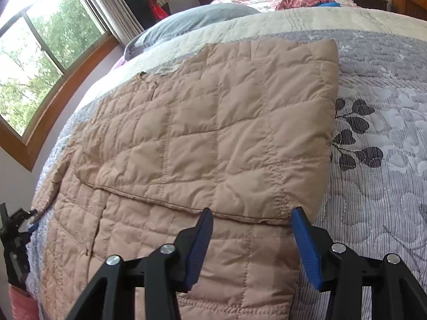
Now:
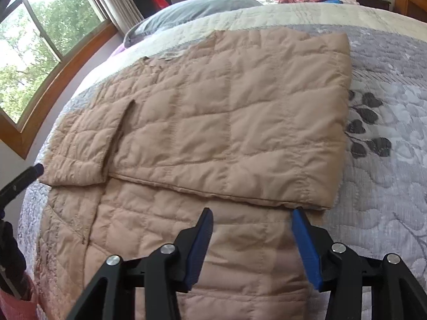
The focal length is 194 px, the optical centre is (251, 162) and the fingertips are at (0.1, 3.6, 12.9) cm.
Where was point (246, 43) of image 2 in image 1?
[236, 55]
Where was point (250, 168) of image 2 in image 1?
[234, 186]
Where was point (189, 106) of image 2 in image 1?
[180, 125]
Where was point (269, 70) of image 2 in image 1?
[254, 85]
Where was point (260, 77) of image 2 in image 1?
[245, 93]
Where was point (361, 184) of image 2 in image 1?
[349, 197]
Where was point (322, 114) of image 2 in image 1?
[301, 129]
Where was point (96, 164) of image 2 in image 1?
[96, 180]
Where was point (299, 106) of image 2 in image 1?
[279, 123]
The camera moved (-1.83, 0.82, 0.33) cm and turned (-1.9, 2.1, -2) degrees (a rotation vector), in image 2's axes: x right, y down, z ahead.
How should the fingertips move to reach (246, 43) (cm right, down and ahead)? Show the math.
In image 1: (236, 55)
Lens distortion: noticeable, but triangulation still works here
With the camera's turn undone = (236, 55) rotated by (1.9, -2.1, 2) degrees = (232, 45)
Disparity in x = 232 - 246 = -14 px
Pixels from centre = 232 - 251 = -19 px
Depth = (focal length * move right - pixels from centre * move ahead) / disparity = (194 * (-1.83) - (-19) * 0.33) / (-14) = (-355.02 - (-6.27)) / (-14) = -348.75 / (-14) = 24.9 cm
Right of the camera ~ -0.9 cm
Down from the camera ~ -17.7 cm
Offset = (right, down, depth) - fingertips = (-0.9, -17.7, 24.9) - (0.1, 3.6, 12.9) = (-1.0, -21.3, 12.0) cm
Between the fingers? no
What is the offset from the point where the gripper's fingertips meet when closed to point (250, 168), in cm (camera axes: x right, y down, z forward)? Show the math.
In image 1: (234, 186)
Lens distortion: small
With the camera's turn undone = (234, 186) rotated by (1.9, -2.1, 2) degrees = (226, 179)
Disparity in x = 226 - 250 = -24 px
Pixels from centre = 226 - 251 = -25 px
Depth = (focal length * move right - pixels from centre * move ahead) / disparity = (194 * (-1.83) - (-25) * 0.33) / (-24) = (-355.02 - (-8.25)) / (-24) = -346.77 / (-24) = 14.4 cm
Right of the camera = (x - centre x) * depth / focal length = (250 - 251) * 14.4 / 194 = -0.1 cm
Down from the camera = (y - centre y) * depth / focal length = (168 - 162) * 14.4 / 194 = 0.4 cm
Offset = (right, down, depth) - fingertips = (-0.1, 0.4, 14.4) - (0.1, 3.6, 12.9) = (-0.2, -3.2, 1.5) cm
Between the fingers? no
